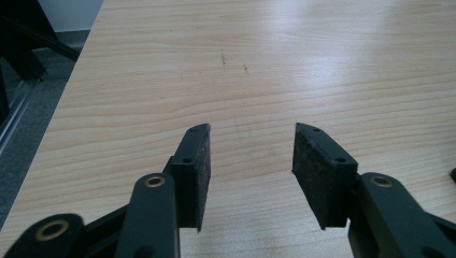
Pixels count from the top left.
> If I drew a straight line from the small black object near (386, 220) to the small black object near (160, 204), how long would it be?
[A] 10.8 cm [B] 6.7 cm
B
